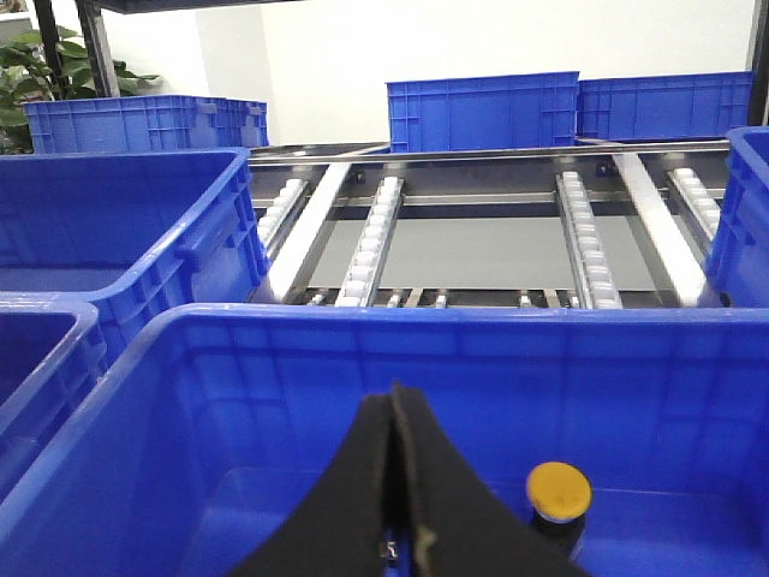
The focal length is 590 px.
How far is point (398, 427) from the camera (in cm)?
9.7
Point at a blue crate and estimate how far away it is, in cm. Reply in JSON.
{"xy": [526, 111], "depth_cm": 137.7}
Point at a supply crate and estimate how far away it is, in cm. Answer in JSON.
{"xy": [137, 235], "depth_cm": 79.6}
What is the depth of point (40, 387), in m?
0.371
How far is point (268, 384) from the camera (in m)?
0.445
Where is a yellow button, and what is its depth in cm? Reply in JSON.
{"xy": [559, 489], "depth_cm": 36.8}
